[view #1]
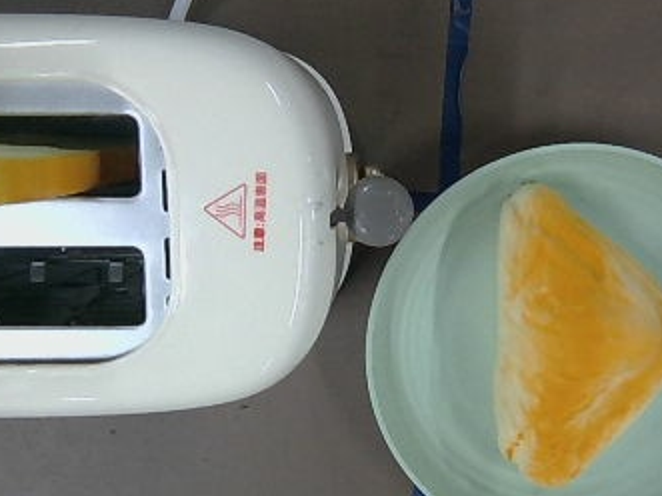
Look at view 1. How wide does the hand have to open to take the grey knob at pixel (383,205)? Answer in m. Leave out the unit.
0.023

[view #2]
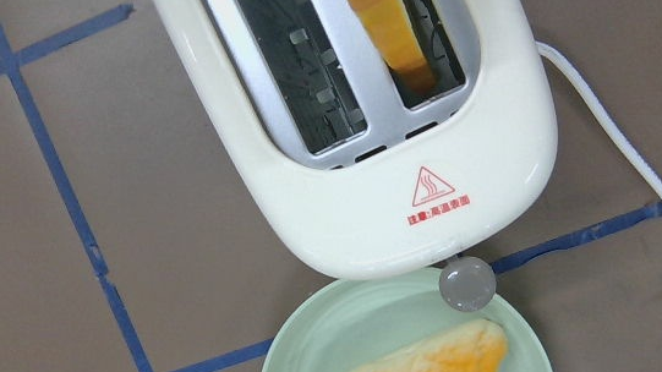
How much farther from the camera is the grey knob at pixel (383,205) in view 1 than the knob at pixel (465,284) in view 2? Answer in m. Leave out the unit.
0.072

